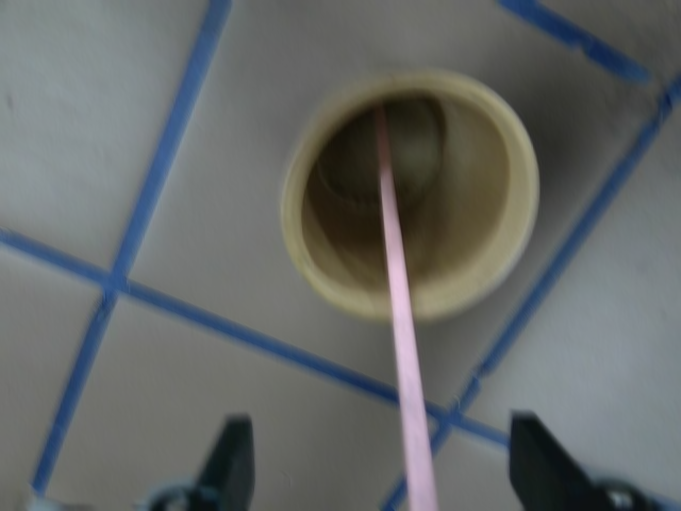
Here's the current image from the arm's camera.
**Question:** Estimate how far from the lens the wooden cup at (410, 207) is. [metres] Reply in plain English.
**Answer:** The camera is 0.269 metres from the wooden cup at (410, 207).

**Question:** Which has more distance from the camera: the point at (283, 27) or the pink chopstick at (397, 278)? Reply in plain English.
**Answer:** That's the point at (283, 27).

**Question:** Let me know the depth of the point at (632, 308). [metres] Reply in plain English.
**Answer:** Its depth is about 0.313 metres.

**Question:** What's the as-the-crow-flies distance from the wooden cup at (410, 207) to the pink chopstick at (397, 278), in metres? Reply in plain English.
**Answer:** Just about 0.105 metres.

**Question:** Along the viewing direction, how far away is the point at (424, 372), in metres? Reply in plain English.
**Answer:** I'd say 0.325 metres.

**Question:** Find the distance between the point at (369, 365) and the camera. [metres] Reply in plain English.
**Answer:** It's about 0.322 metres away.

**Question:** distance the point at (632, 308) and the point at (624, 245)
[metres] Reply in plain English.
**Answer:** My estimate is 0.045 metres.

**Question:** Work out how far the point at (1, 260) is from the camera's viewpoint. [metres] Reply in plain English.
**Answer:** That's 0.290 metres.

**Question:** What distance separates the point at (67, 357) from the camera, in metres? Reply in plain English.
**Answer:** 0.314 metres.

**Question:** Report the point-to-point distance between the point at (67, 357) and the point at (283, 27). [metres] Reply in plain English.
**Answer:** About 0.242 metres apart.

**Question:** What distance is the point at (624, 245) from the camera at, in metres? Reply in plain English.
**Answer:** I'd say 0.297 metres.

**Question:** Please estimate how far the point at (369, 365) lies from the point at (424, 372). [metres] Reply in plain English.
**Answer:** Roughly 0.036 metres.

